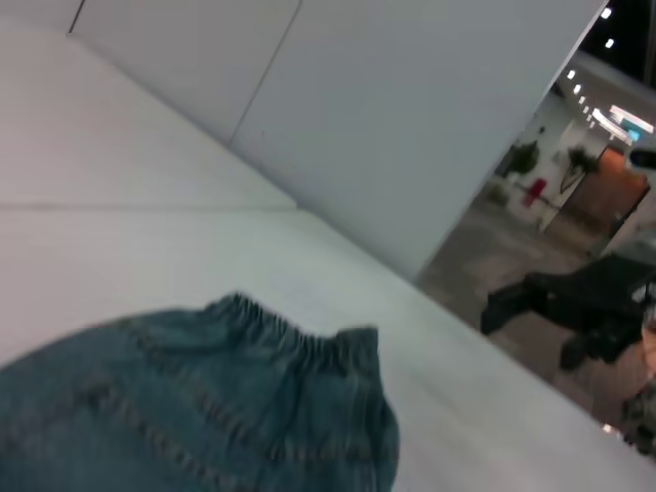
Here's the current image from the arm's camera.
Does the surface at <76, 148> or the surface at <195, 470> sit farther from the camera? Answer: The surface at <76, 148>
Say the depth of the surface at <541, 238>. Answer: ~5.929 m
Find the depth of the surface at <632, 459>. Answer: ~0.740 m
